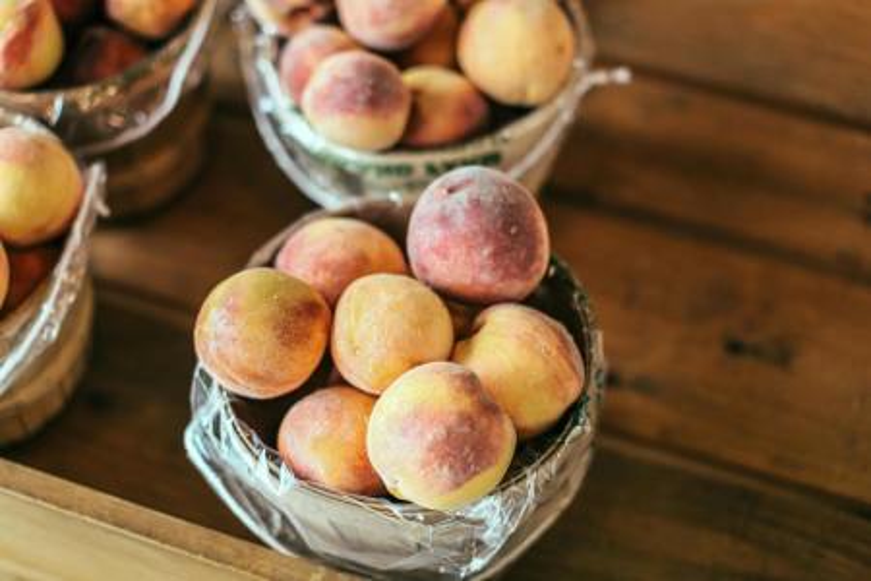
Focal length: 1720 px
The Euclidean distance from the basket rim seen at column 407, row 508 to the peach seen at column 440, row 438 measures 4.5 centimeters.
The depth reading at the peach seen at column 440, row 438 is 82.2 centimeters.
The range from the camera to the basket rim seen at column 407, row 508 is 84.3 centimeters.
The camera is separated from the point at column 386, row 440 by 83.2 centimeters.
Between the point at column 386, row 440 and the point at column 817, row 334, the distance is 34.7 centimeters.
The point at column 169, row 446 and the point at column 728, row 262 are 36.9 centimeters apart.
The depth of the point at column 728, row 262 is 109.4 centimeters.
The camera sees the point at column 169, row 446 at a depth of 100.8 centimeters.
